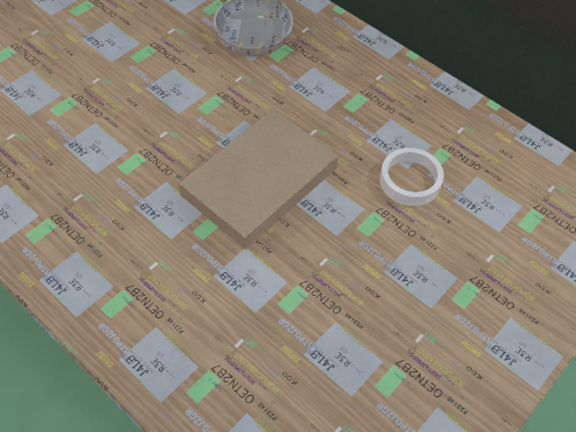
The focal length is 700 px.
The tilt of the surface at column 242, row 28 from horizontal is 0°.
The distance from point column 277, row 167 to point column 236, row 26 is 34.6cm.
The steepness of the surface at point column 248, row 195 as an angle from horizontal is 0°.
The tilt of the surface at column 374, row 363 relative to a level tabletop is 0°.
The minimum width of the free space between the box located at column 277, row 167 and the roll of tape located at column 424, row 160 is 6.8cm.
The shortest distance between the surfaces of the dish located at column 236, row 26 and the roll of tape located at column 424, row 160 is 28.9cm.
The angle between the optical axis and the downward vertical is 33°.
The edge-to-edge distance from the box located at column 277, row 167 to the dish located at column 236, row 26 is 13.8cm.
